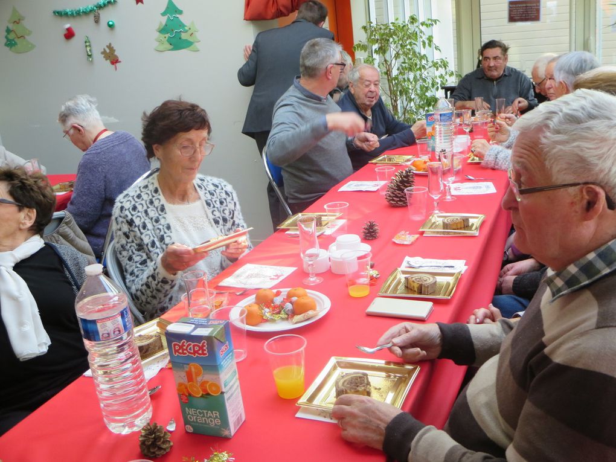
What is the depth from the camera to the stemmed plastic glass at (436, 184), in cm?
244.7
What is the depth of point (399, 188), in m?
2.666
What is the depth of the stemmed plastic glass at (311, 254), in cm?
192.9
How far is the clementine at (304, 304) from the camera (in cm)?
155.4
